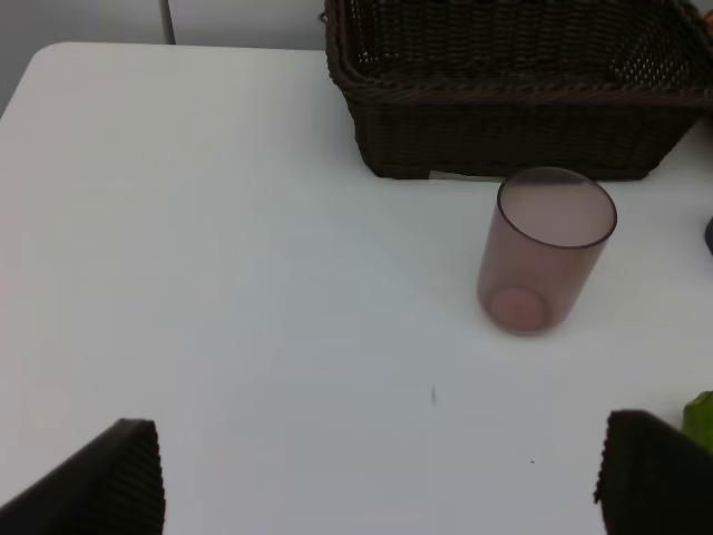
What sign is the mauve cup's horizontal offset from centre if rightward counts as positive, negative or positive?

positive

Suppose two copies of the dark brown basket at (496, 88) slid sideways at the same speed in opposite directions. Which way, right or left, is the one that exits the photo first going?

right

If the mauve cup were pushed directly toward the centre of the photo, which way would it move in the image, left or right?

left

